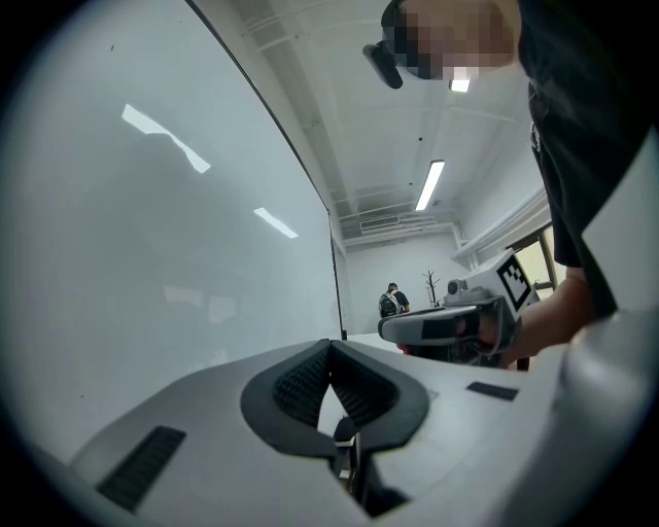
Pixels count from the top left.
Out of the spot at pixel 448,150 and the spot at pixel 292,187, closest to the camera is the spot at pixel 292,187.
Relative to the camera, the spot at pixel 410,276 sits at a depth of 351 cm.
The camera is separated from the spot at pixel 230,221 by 19 cm.
The spot at pixel 272,181 lies at roughly 30 cm from the camera.
Of the spot at pixel 193,316 and the spot at pixel 282,382, the lower depth value goes to the spot at pixel 282,382.
